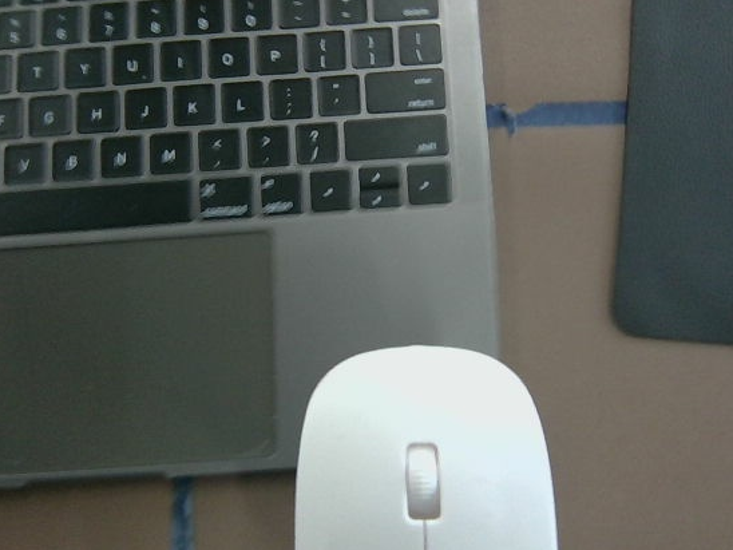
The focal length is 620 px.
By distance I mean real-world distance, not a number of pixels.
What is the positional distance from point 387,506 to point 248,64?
18.5 centimetres

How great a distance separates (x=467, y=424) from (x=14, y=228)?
7.84 inches

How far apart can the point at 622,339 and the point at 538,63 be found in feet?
0.38

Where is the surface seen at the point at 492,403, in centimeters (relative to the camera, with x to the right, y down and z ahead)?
(2.9, 3.0, 14.3)

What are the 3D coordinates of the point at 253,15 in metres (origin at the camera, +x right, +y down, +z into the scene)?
(-0.045, -0.105, 0.253)

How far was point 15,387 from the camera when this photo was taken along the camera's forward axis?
0.24 m

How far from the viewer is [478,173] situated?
0.24m

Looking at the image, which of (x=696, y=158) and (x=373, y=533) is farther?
(x=696, y=158)

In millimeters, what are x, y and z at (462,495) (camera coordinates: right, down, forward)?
(21, 48, 134)

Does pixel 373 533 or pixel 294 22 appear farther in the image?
pixel 294 22

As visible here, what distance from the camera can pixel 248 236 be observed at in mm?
244

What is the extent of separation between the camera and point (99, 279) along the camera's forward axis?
0.24 m

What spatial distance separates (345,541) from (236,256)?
13.5cm

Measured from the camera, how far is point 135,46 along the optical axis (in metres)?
0.25

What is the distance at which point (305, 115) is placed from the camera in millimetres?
247

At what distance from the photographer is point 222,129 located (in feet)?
0.81

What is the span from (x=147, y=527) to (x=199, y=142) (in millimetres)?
150

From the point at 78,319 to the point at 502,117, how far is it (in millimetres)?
185

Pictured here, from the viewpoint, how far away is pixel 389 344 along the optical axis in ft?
0.78

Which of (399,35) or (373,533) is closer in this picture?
(373,533)

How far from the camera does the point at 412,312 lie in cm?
23.9
